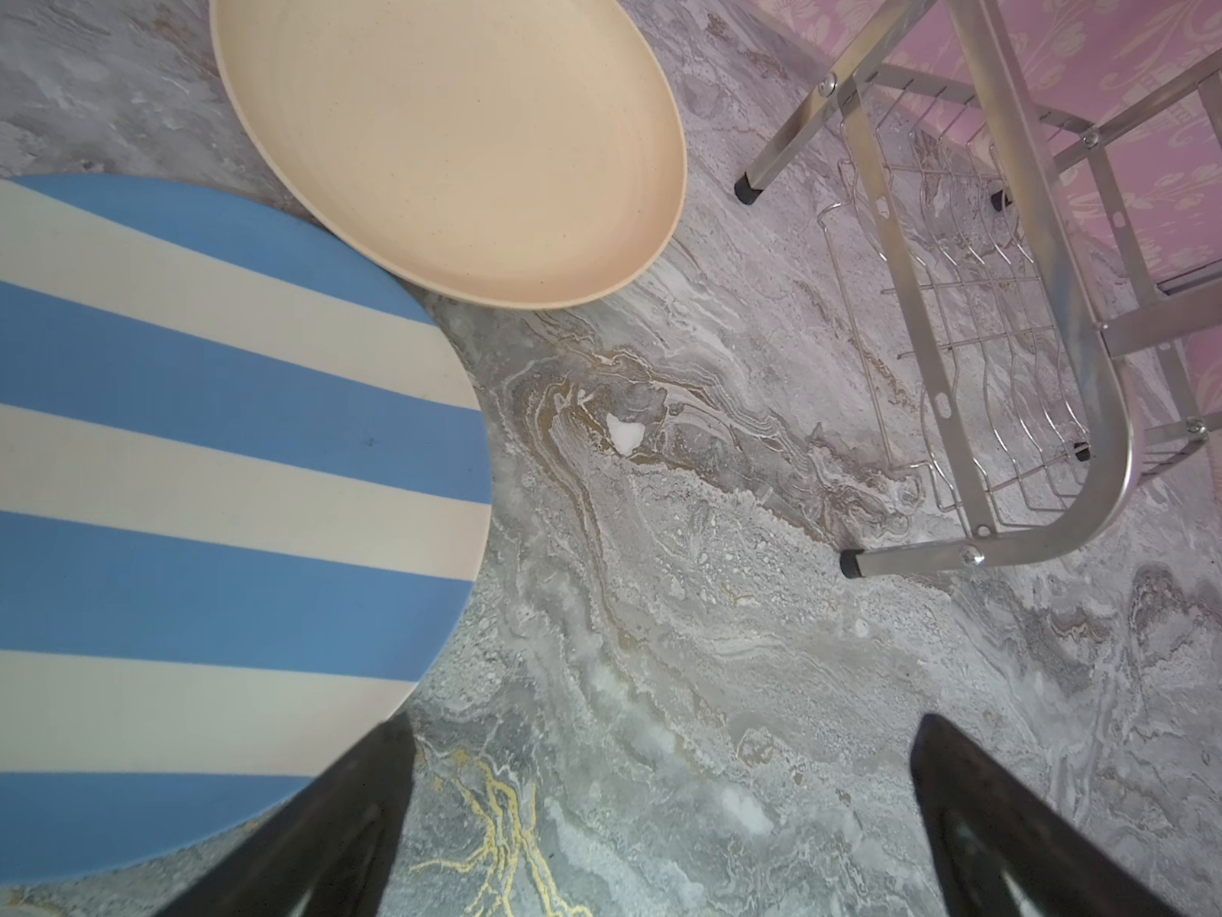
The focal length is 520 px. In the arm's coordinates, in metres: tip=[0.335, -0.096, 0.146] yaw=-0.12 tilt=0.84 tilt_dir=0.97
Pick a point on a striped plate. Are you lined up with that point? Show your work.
Striped plate: pixel (212, 456)
Spot straight below the gripper: (502, 664)
Offset right in the picture ≈ -0.103 m
Offset up in the picture ≈ 0.069 m
Picture right, in the arm's axes = (cos(yaw), sin(yaw)) = (cos(-0.12), sin(-0.12)) = (0.993, -0.120)
Picture up, in the arm's axes = (-sin(yaw), cos(yaw)) = (0.120, 0.993)
Move = offset right × picture right + offset up × picture up = -0.103 × (0.993, -0.120) + 0.069 × (0.120, 0.993) = (-0.094, 0.081) m
Goal = tip + move = (0.335, -0.096) + (-0.094, 0.081) = (0.241, -0.015) m
Length of the move = √((-0.094)² + 0.081²) = 0.124 m
Lined up (within 0.02 m)? 0.124 ≥ 0.02, so no
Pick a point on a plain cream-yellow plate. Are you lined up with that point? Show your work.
Plain cream-yellow plate: pixel (472, 131)
Spot straight below the gripper: (502, 664)
Offset right in the picture ≈ -0.032 m
Offset up in the picture ≈ 0.228 m
Picture right, in the arm's axes = (cos(yaw), sin(yaw)) = (cos(-0.12), sin(-0.12)) = (0.993, -0.120)
Picture up, in the arm's axes = (-sin(yaw), cos(yaw)) = (0.120, 0.993)
Move = offset right × picture right + offset up × picture up = -0.032 × (0.993, -0.120) + 0.228 × (0.120, 0.993) = (-0.004, 0.230) m
Goal = tip + move = (0.335, -0.096) + (-0.004, 0.230) = (0.331, 0.134) m
Length of the move = √((-0.004)² + 0.230²) = 0.230 m
Lined up (within 0.02 m)? 0.230 ≥ 0.02, so no
